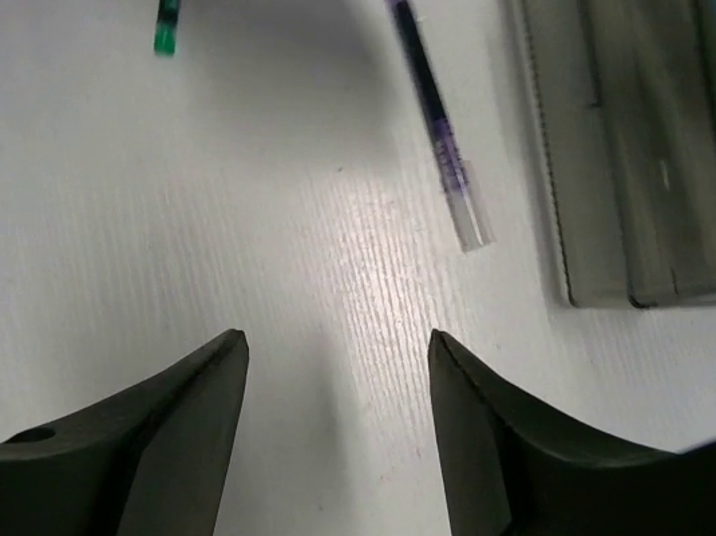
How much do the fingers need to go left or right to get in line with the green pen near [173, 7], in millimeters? 83 to the left
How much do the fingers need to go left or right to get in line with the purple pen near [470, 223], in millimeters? 61 to the right
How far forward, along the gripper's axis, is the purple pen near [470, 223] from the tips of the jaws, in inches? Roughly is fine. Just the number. 4
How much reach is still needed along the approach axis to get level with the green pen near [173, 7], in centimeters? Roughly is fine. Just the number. 18
